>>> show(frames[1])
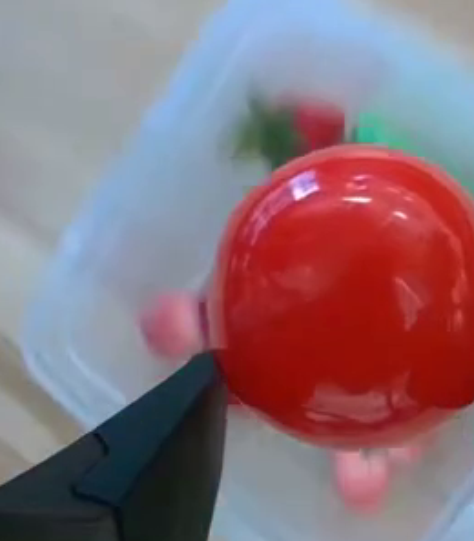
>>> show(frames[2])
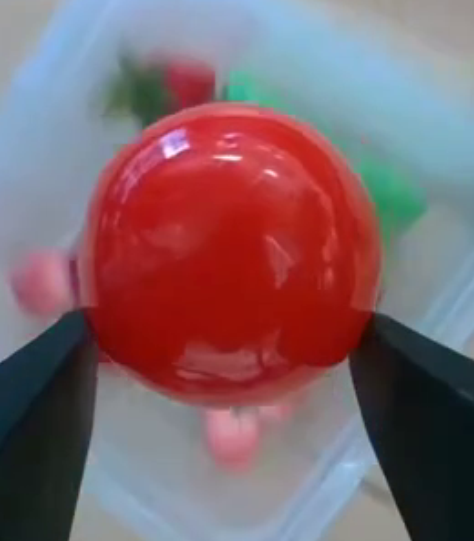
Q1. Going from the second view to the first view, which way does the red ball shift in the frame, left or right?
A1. right

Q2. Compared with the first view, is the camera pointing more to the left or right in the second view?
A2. right

